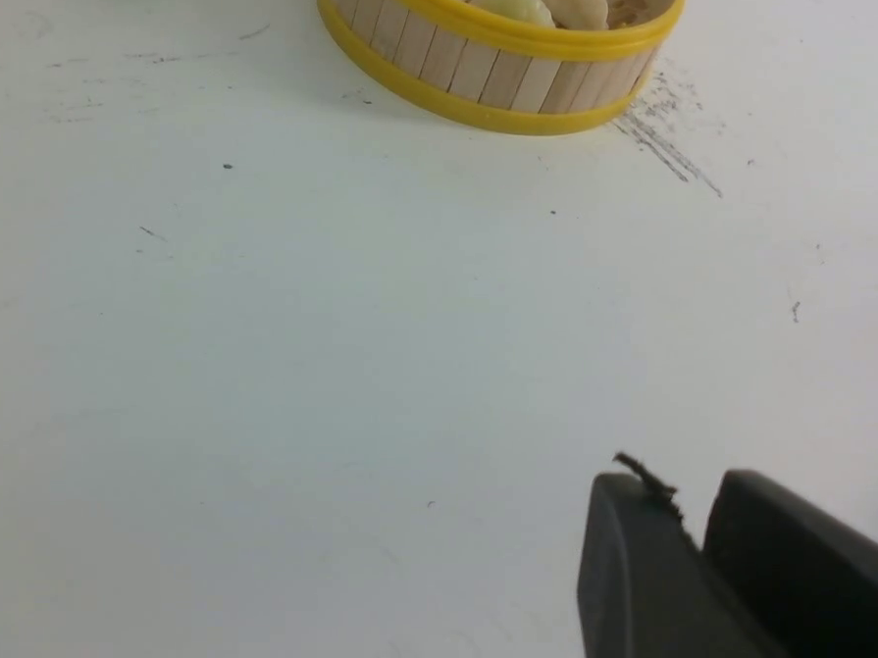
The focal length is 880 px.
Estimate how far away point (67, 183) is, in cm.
41.9
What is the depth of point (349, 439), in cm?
36.2
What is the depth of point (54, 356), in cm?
35.8
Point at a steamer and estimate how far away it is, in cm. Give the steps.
Pixel: (490, 59)
Endpoints: (335, 43), (662, 43)
Size in pixels = 662 - 335 = 327 px
Physical size ~ 19.1 cm
Distance from the camera = focal length * physical size / size in pixels = 880 * 19.1 / 327 = 51.4 cm
